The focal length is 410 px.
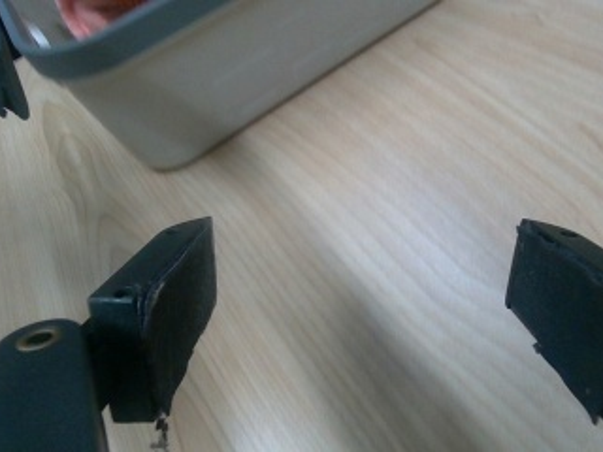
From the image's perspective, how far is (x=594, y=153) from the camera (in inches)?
7.25

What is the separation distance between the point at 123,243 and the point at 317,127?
126mm

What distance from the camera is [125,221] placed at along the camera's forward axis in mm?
236

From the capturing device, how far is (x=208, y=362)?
0.177 metres

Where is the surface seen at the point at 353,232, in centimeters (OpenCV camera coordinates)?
(2.5, 0.3, 19.4)

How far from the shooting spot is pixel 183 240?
7.6 centimetres

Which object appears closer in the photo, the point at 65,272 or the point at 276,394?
the point at 276,394

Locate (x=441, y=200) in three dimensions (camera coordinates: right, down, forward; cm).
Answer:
(6.7, -1.2, 19.1)

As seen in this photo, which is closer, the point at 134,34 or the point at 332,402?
the point at 332,402

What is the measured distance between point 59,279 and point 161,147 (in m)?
0.089

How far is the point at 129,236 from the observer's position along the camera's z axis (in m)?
0.229

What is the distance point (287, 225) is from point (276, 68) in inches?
3.70

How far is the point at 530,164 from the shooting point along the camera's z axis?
0.189 metres

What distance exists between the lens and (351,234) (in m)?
0.194

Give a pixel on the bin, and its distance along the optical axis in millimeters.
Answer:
(206,85), 216 millimeters

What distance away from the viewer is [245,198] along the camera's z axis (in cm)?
22.3

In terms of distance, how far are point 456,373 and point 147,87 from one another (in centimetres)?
18.6

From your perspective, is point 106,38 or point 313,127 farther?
point 313,127
